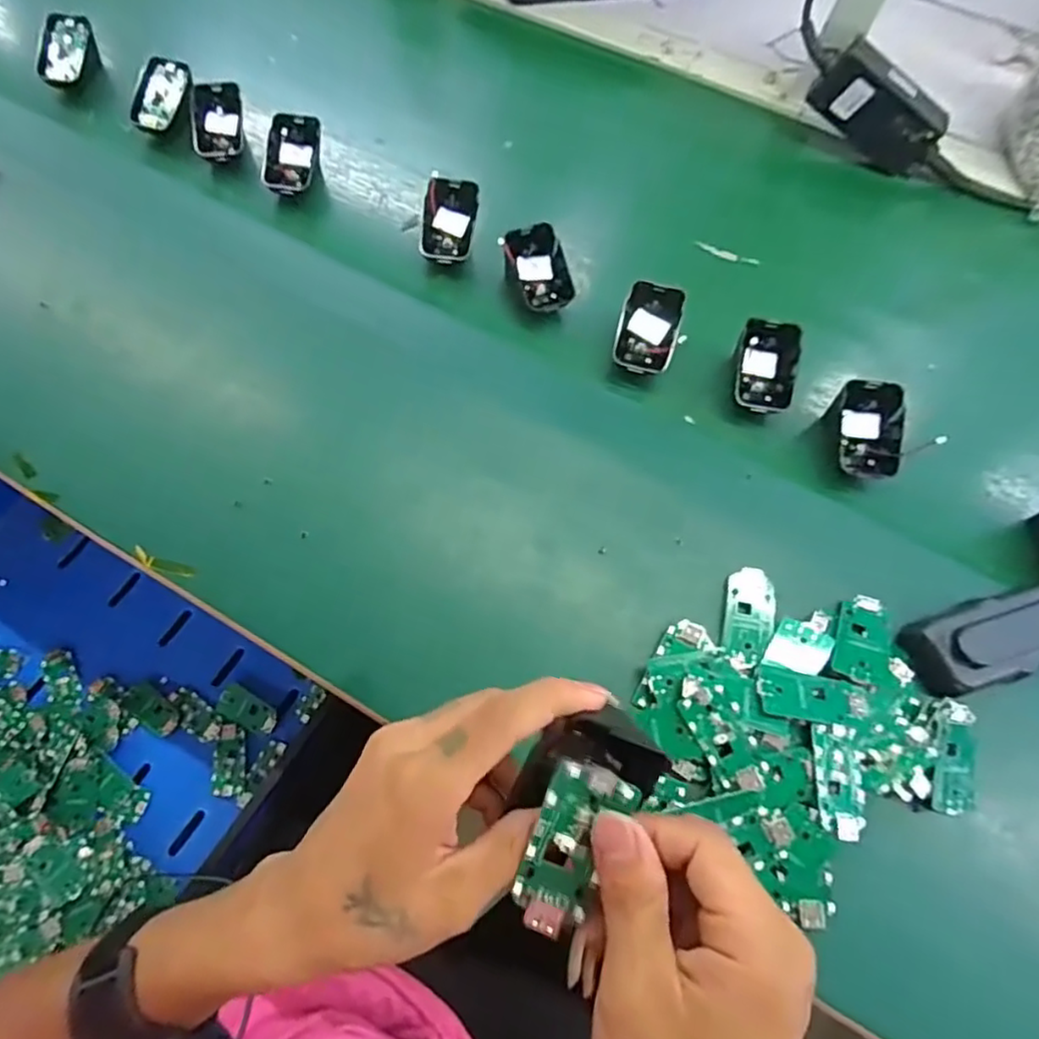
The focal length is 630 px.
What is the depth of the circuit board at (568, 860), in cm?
23.8
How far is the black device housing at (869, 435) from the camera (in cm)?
46.5
